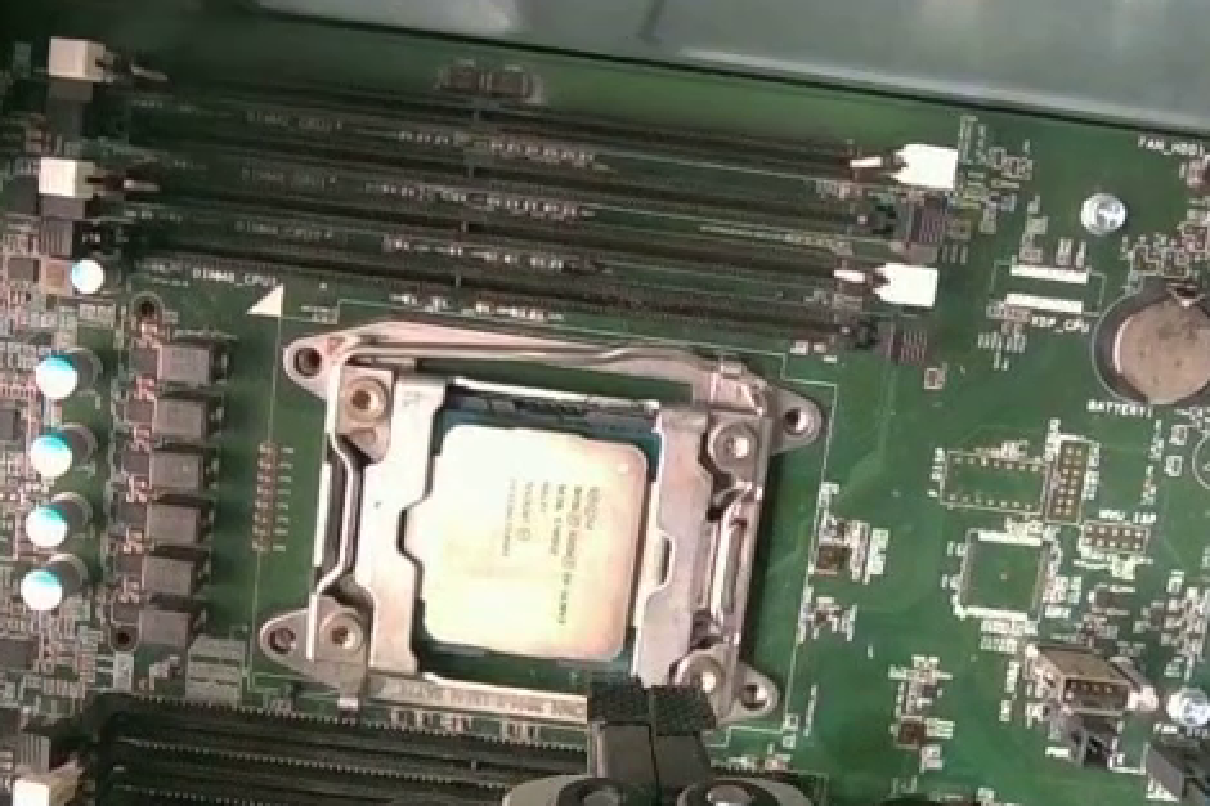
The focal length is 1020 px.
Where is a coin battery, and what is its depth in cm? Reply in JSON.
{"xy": [1170, 343], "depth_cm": 19.3}
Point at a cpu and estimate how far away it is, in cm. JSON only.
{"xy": [529, 534], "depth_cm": 19.4}
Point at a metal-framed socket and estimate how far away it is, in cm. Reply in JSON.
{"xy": [346, 413], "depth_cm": 19.3}
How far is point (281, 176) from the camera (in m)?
0.195
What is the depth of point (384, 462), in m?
0.194
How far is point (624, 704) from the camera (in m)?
0.152
